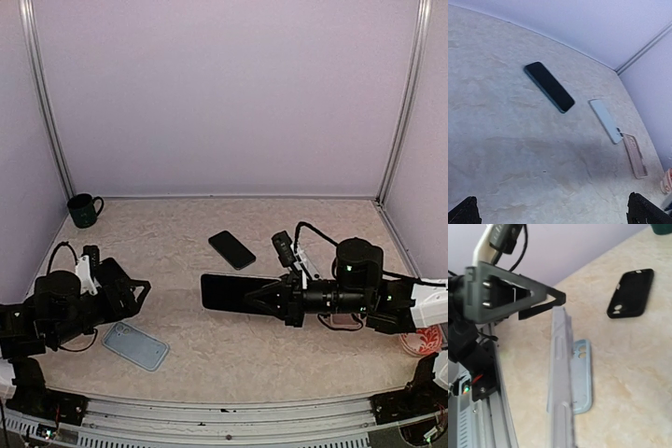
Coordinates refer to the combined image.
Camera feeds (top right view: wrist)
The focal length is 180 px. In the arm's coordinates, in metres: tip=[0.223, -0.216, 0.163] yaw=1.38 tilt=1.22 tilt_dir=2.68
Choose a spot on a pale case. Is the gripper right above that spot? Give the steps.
Pale case: at (606, 120)
Where the gripper would land: (481, 220)
Offset right in the picture ≈ 0.306 m
Offset up in the picture ≈ 0.295 m
Picture right, in the arm's axes = (cos(yaw), sin(yaw)) = (cos(1.38), sin(1.38)) = (0.190, 0.982)
Picture up, in the arm's axes = (-sin(yaw), cos(yaw)) = (-0.982, 0.190)
Move = offset right * picture right + offset up * picture up = 0.306 * (0.190, 0.982) + 0.295 * (-0.982, 0.190) = (-0.232, 0.357) m
Target = tip + move = (0.223, -0.216) + (-0.232, 0.357) = (-0.009, 0.141) m
Length of the move = sqrt((-0.232)^2 + 0.357^2) = 0.426 m
Lined up (within 0.02 m)? 0.426 >= 0.02, so no
